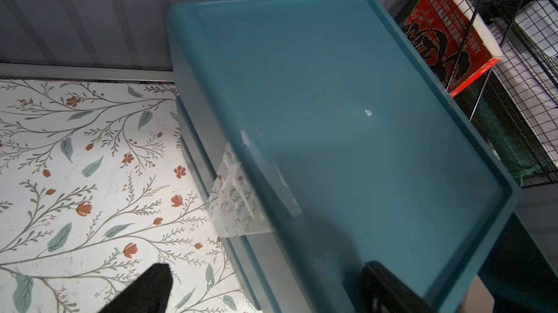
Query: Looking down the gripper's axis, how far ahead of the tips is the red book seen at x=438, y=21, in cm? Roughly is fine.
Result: 28 cm
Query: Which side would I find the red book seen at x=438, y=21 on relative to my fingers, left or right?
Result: right
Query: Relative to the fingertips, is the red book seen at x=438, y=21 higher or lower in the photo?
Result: higher
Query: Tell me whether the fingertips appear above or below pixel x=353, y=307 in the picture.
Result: above
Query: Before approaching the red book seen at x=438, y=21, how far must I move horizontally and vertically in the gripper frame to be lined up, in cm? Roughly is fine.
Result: 25 cm right / 12 cm up
